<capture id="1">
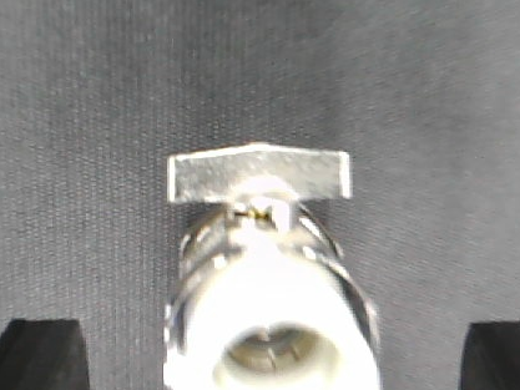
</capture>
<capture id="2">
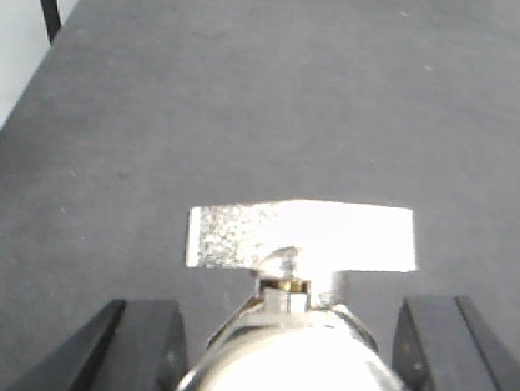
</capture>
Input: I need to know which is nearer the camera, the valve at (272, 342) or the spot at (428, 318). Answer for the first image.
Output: the valve at (272, 342)
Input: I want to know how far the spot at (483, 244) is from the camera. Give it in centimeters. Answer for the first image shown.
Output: approx. 21.3 centimetres
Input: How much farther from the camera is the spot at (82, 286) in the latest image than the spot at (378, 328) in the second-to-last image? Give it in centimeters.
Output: 24.4 centimetres
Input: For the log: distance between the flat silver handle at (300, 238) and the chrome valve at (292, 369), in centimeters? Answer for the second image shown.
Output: approx. 3.2 centimetres
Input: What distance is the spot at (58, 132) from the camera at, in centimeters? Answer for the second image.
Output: approx. 58.3 centimetres
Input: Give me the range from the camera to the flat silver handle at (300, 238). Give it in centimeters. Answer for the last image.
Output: approx. 12.3 centimetres
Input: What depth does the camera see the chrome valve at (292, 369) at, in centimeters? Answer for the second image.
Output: approx. 9.6 centimetres
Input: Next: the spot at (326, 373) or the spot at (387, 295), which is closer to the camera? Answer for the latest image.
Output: the spot at (326, 373)
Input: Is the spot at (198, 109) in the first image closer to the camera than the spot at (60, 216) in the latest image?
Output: yes
